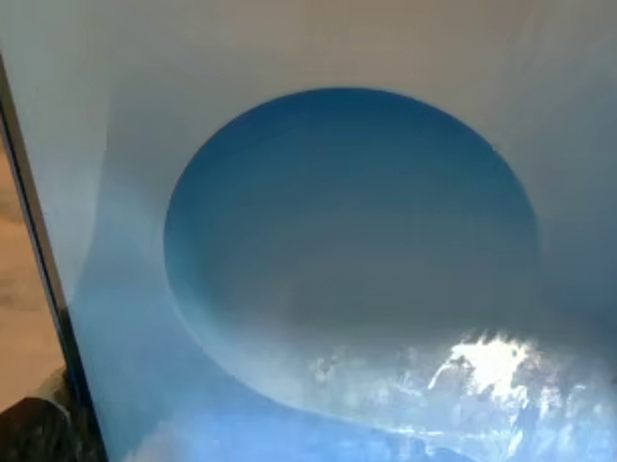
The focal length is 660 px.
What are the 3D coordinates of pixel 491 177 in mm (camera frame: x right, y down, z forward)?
(20, -6, 69)

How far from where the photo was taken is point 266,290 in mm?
79

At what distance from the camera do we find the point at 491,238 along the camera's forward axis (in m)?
0.072

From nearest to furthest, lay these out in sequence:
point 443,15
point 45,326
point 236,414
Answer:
point 443,15
point 236,414
point 45,326

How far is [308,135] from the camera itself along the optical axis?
0.069 metres

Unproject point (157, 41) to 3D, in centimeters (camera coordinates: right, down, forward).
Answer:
(-1.5, -2.0, 6.7)

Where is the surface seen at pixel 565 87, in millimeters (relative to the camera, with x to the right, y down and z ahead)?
(26, -14, 63)

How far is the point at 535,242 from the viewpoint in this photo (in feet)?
0.234

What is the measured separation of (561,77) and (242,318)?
1.82 inches

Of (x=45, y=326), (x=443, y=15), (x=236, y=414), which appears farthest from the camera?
(x=45, y=326)

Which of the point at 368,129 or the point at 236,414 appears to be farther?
the point at 236,414

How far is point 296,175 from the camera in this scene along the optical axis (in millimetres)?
72

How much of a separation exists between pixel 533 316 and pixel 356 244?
0.023 meters

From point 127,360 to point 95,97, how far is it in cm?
3.5

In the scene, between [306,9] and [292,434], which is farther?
[292,434]

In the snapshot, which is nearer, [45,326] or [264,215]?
[264,215]

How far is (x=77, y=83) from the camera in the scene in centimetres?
7.1

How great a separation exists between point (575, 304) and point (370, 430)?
32mm

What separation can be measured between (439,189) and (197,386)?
4.2 cm

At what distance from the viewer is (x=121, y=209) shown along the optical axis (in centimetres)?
7.7

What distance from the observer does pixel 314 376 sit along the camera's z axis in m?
0.084

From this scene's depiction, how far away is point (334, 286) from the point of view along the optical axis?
7.7cm
